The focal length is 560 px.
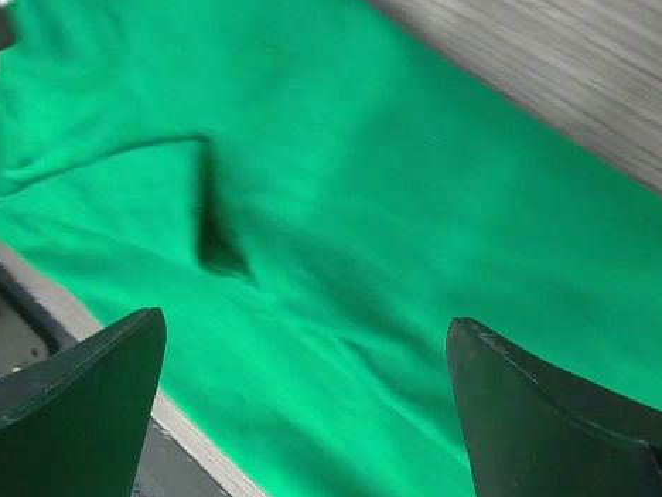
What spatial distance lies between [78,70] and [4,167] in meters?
0.09

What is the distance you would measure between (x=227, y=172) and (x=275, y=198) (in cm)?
2.2

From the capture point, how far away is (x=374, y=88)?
180 millimetres

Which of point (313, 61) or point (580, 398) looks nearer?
point (580, 398)

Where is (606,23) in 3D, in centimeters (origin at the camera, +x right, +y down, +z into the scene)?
(7.9, -6.5, 16.2)

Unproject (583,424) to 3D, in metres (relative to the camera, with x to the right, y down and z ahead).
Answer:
(0.034, 0.024, 0.076)

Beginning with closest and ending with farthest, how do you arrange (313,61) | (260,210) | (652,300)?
(652,300) → (313,61) → (260,210)

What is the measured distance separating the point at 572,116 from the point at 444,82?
0.133ft

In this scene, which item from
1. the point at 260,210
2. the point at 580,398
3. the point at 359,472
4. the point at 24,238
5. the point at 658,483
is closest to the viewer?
the point at 658,483

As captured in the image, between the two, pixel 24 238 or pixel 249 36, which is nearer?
pixel 249 36

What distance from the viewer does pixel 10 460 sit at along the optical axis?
7.2 cm

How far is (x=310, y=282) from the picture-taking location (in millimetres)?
214

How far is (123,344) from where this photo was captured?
116 millimetres

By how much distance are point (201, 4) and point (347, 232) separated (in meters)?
0.09

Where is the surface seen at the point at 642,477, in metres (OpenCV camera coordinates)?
(0.034, 0.025, 0.061)

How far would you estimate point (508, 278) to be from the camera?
0.18m

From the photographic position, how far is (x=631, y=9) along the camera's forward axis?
158 mm

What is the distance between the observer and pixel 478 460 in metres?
0.12

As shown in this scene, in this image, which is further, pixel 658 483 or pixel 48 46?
pixel 48 46

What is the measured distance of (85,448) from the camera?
0.317 feet

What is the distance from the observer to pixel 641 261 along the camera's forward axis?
0.536 ft

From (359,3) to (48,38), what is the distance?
15.8 cm

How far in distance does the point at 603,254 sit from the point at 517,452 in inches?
3.58
